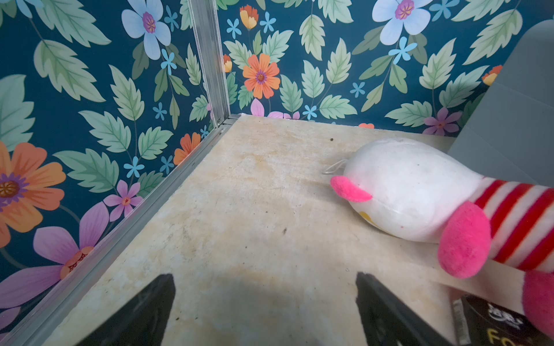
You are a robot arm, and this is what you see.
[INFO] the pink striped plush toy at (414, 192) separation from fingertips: 14.2 centimetres
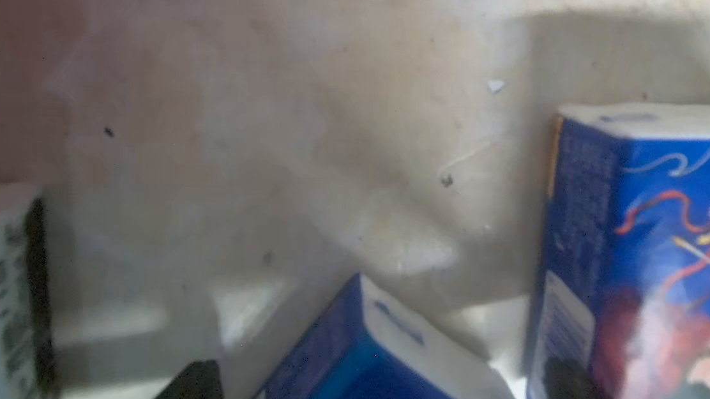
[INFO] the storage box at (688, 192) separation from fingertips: 7.0 centimetres
